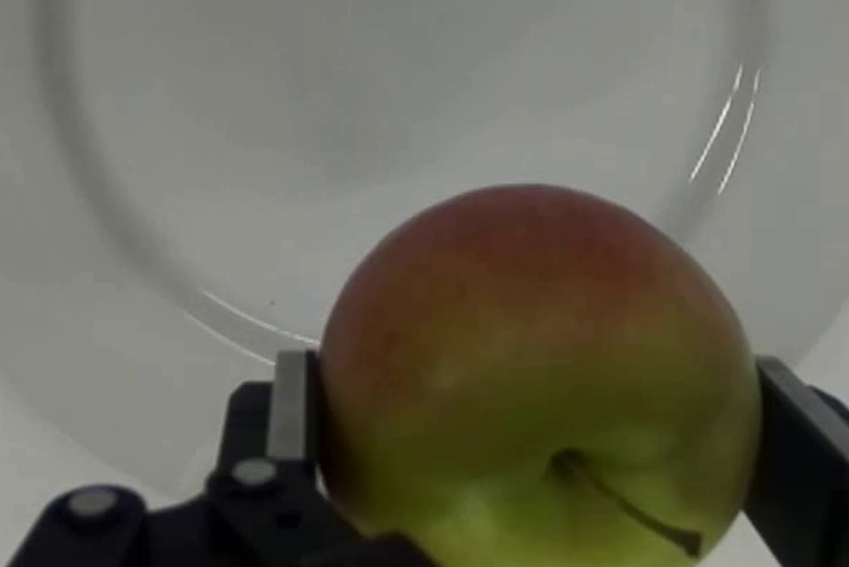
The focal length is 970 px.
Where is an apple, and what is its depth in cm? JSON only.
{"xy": [528, 341], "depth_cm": 13.5}
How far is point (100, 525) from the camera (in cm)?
11.3
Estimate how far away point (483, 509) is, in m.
0.137
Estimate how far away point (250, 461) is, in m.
0.131
